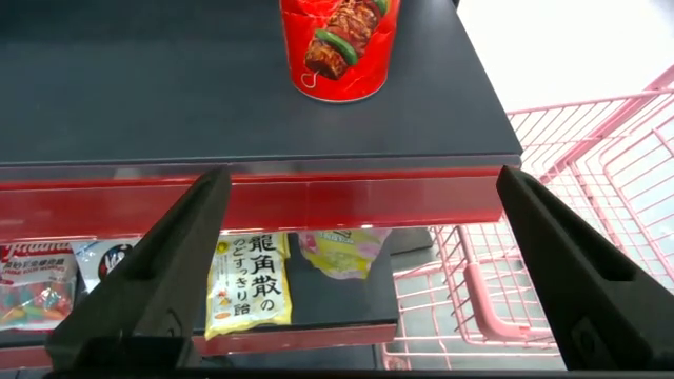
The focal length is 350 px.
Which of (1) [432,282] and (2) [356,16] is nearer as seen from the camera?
(2) [356,16]

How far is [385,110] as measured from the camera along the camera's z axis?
22.3 centimetres

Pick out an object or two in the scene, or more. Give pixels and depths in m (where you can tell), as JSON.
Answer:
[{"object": "pink wire cart", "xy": [590, 211]}, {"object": "red chip can", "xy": [337, 47], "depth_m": 0.196}]

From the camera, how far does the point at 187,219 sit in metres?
0.091

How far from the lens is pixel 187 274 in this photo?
8.6 cm

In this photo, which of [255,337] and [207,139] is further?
[255,337]

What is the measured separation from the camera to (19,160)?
7.55 inches

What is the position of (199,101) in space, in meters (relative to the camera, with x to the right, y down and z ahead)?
(-0.088, -0.056, 0.222)

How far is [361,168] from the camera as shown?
204 mm

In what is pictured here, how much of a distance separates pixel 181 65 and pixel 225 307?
1.326ft

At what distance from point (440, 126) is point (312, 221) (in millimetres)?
101

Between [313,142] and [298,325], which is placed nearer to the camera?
[313,142]

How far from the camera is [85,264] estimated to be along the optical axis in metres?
0.512

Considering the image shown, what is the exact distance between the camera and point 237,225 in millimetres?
219

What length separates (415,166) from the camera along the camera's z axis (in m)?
0.205

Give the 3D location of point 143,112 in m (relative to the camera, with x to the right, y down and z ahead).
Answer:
(-0.121, -0.048, 0.215)

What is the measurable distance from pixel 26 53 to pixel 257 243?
1.337ft

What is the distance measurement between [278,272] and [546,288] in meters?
0.511
